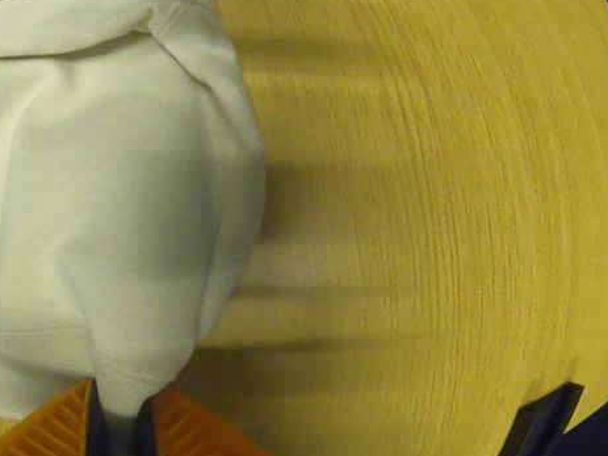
Query: camera to the point at [346, 372] longer than camera to the point at [16, 61]?
Result: yes
Query: depth of the point at [59, 107] relative to the point at [88, 408], how much more
Result: 3.9 cm
Query: Hey, which is nearer the camera, the point at [46, 380] or the point at [386, 4]?
Result: the point at [46, 380]
Query: What depth would a depth sensor at the camera report for the point at [210, 304]?
Result: 16.6 cm
Query: How far does the point at [346, 372] sit from the point at [59, 107]?
Result: 19.1 cm
